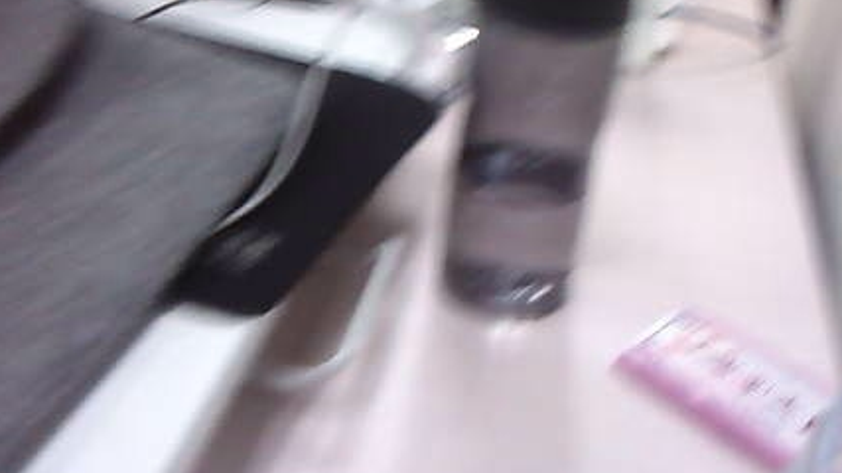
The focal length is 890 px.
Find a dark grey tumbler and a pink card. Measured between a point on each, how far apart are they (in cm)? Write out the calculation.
Dark grey tumbler: pixel (545, 111), depth ≈ 39.2 cm
Pink card: pixel (732, 387), depth ≈ 41.4 cm
Offset across the image ≈ 15.3 cm
Depth offset = 41.4 - 39.2 = 2.2 cm
Distance = sqrt(offset across the image^2 + depth offset^2) = sqrt(15.3^2 + 2.2^2) = 15.5 cm
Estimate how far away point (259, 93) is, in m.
0.433
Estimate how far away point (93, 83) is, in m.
0.419
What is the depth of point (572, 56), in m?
0.377
